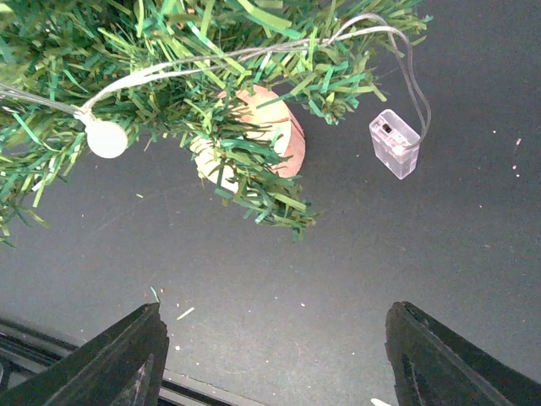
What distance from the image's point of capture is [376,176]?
0.290 meters

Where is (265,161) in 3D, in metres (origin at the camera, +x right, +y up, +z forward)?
(0.000, 0.016, 0.124)

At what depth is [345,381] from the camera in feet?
0.893

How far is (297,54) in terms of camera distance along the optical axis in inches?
4.35

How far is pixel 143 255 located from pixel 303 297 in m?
0.183

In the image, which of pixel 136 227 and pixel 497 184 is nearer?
pixel 497 184

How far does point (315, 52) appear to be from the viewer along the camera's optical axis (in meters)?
0.108

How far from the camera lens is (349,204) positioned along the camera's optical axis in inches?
11.58

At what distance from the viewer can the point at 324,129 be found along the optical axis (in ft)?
1.029

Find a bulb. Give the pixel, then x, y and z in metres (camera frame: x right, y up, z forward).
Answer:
(106, 138), at (-0.066, 0.027, 0.135)

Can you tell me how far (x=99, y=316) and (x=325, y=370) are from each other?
0.255m

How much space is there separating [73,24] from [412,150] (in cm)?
20.1

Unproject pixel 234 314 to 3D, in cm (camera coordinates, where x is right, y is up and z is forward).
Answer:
(-3.1, -10.5, 31.4)

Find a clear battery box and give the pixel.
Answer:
(393, 144)

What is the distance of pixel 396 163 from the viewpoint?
24.7 cm

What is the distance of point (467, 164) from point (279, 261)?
7.03 inches

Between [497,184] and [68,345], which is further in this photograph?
[68,345]

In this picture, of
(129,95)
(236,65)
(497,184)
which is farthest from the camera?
(497,184)

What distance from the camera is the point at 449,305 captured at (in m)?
0.256
